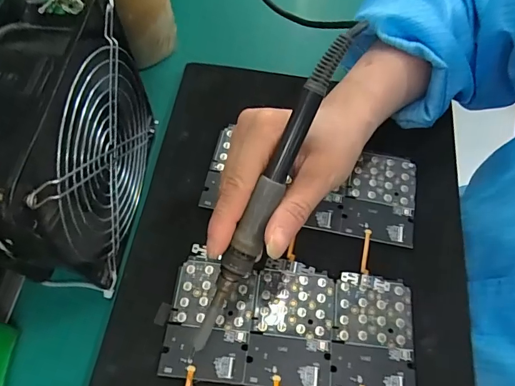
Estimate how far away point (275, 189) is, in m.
0.228
